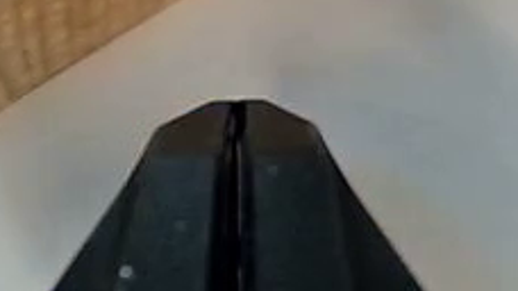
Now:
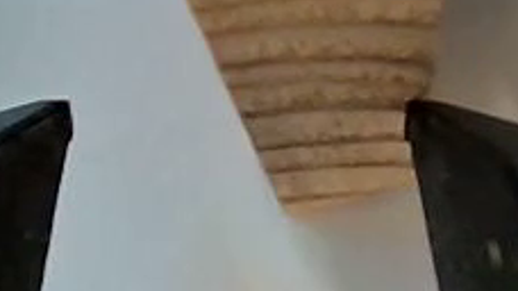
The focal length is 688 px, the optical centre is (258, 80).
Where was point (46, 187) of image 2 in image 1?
on the gripper
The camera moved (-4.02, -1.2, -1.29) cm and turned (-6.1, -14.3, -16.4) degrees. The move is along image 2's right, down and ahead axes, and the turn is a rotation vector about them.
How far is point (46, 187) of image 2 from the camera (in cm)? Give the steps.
In image 1: it moves with the camera, so can't triangulate
Depth by eye ≈ 9.2 cm
